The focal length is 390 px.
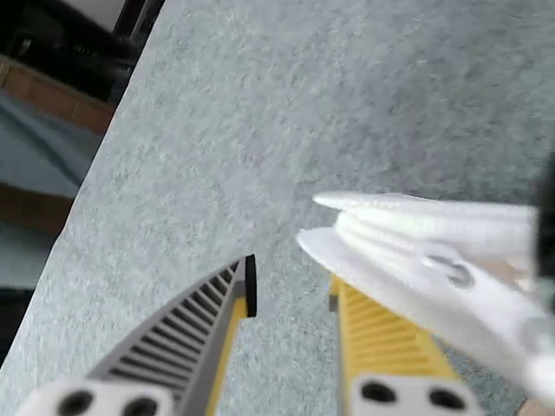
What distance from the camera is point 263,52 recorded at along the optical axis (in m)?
0.407

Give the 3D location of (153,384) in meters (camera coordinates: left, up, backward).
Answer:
(0.023, -0.036, -0.079)

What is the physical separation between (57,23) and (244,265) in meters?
1.763

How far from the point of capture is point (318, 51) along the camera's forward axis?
14.70 inches

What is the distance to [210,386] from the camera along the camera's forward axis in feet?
0.285

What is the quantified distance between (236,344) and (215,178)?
163 mm

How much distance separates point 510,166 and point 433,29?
0.426 ft

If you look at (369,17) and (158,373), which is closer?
(158,373)

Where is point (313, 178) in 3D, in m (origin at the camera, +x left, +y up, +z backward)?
(-0.040, 0.022, -0.350)

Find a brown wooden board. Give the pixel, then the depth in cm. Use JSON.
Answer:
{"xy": [52, 96], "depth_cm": 123.4}

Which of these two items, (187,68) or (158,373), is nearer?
(158,373)

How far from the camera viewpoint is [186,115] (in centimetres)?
44.4

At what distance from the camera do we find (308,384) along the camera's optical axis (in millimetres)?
317

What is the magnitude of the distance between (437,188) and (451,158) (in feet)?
0.082

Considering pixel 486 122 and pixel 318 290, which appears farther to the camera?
pixel 318 290

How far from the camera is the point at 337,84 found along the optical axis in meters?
0.356

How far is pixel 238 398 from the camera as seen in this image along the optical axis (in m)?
0.345

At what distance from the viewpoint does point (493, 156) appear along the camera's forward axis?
0.930 feet
